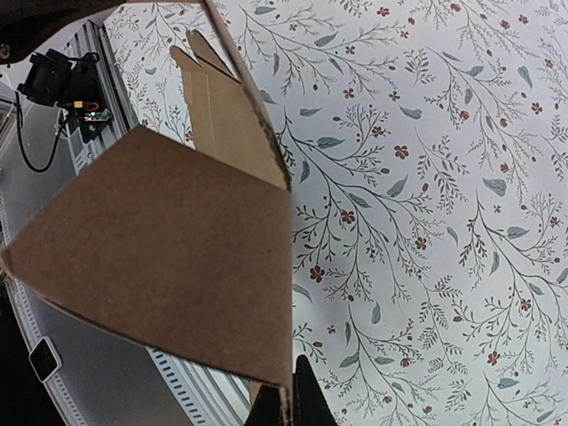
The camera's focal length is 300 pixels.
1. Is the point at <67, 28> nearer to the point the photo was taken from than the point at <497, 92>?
Nope.
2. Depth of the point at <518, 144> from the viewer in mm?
282 millimetres.
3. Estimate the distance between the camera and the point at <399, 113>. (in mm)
322 millimetres.
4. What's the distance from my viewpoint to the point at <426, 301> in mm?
307 millimetres.
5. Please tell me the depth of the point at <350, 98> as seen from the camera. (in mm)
338 millimetres.
